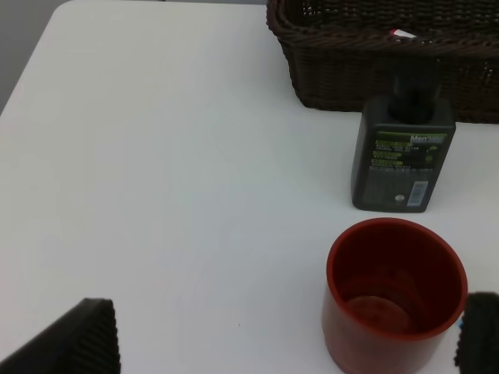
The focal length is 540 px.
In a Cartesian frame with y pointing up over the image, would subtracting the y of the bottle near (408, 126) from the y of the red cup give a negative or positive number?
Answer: negative
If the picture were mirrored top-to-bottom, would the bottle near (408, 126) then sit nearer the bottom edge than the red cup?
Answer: yes
